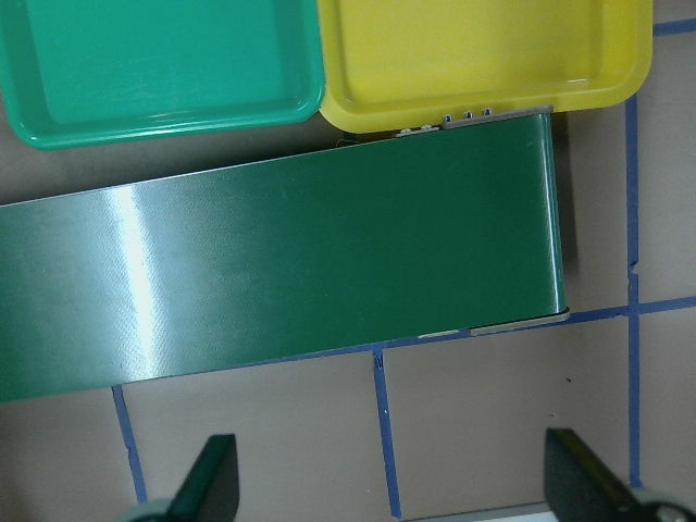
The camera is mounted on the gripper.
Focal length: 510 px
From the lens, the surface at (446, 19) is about 0.406 metres away.
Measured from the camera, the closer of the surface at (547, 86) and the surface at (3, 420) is the surface at (547, 86).
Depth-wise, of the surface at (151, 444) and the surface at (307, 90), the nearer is the surface at (307, 90).
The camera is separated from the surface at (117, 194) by 0.365 metres.
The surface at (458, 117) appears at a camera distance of 0.396 metres.
